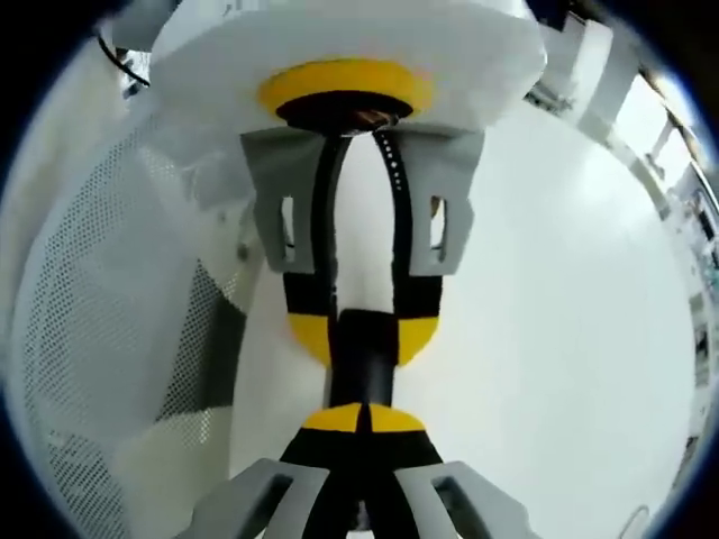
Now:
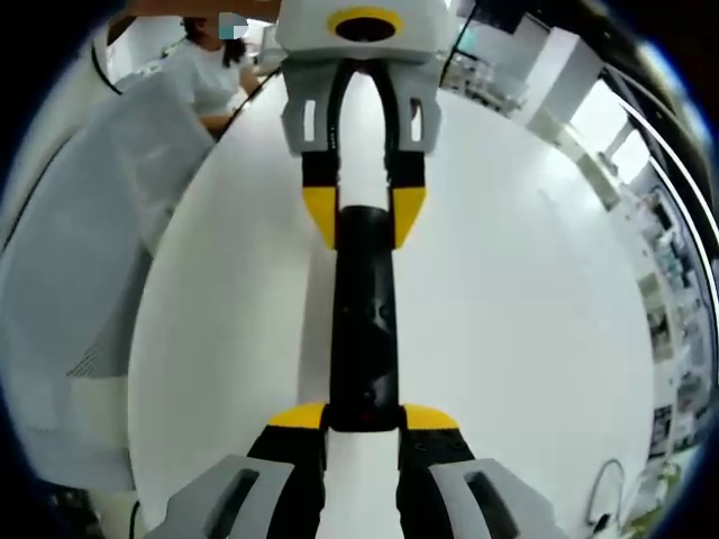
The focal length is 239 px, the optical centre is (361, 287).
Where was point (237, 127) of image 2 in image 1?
hidden
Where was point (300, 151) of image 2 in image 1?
moved
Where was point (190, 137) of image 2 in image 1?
hidden
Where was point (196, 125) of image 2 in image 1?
hidden
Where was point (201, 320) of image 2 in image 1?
hidden
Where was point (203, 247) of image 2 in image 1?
hidden
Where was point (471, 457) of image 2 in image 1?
on the gripper
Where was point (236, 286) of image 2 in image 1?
hidden
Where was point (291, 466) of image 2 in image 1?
on the gripper
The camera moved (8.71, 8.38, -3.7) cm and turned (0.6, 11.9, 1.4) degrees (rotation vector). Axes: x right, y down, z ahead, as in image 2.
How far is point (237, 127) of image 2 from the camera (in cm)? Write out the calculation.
Same point in image 1: hidden, so can't triangulate
Estimated depth ≈ 26.7 cm
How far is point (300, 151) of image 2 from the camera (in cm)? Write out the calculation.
Same point in image 1: it moved, so can't triangulate
Estimated depth ≈ 12.3 cm
